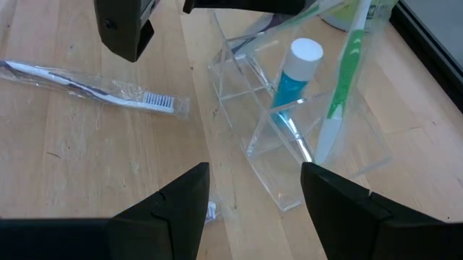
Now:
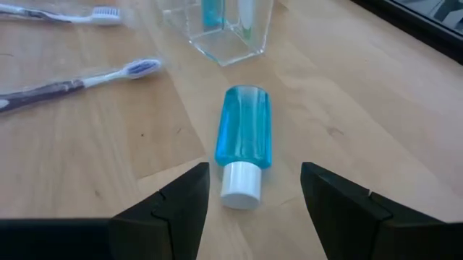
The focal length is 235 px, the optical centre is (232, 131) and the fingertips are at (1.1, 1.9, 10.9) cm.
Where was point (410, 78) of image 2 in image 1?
out of view
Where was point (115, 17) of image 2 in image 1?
[167, 109]
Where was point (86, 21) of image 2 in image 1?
[135, 106]
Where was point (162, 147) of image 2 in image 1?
out of view
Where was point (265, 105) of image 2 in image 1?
out of view
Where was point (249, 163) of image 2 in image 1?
out of view
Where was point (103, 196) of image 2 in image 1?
out of view
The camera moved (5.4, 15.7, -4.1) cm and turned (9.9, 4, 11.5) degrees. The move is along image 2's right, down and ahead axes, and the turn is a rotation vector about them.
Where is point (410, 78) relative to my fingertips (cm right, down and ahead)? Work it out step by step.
Same point in image 1: out of view, so can't triangulate
Depth ≈ 23.0 cm
Right of the camera ≈ 17.7 cm
Down from the camera ≈ -5.3 cm
From the fingertips = (right, down, depth) − fingertips = (17.7, -5.3, 23.0) − (1.1, 1.9, 10.9) = (16.6, -7.2, 12.1) cm
Between the fingers? no
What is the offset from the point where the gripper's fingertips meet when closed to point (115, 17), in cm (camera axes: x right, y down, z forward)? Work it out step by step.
Same point in image 1: (167, 109)
Lens distortion: small
Corrected for the turn = (167, 109) rotated by (-9.9, -4, -11.5) degrees = (150, 165)
Parallax in y = 165 − 17 = 148 px
Pixels from centre = 165 − 131 = 34 px
Depth = (focal length × move down − pixels from centre × move ahead) / parallax = (235 × 15.7 − 34 × (-4.1)) / 148 = (3689.5 − (-139.4)) / 148 = 3828.9 / 148 = 25.9 cm
Right of the camera ≈ -13.1 cm
Down from the camera ≈ -12.7 cm
From the fingertips = (right, down, depth) − fingertips = (-13.1, -12.7, 25.9) − (1.1, 1.9, 10.9) = (-14.2, -14.6, 15.0) cm
Between the fingers? no
